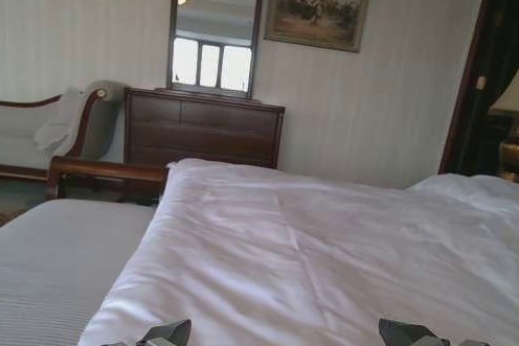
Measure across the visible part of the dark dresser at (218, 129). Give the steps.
Actual size ~ 112.4 cm
Edges: (126, 126), (280, 132)
Size in pixels = sqrt((280 - 126)**2 + (132 - 126)**2) = 154 px
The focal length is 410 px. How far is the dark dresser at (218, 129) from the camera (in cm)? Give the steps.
Distance from the camera = focal length * actual size / size in pixels = 410 * 112.4 / 154 = 299.2 cm
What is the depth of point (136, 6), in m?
3.153
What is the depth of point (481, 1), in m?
3.313
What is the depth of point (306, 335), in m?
0.505
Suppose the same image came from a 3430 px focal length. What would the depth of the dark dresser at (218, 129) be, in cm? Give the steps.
Distance from the camera = focal length * actual size / size in pixels = 3430 * 112.4 / 154 = 2503.5 cm
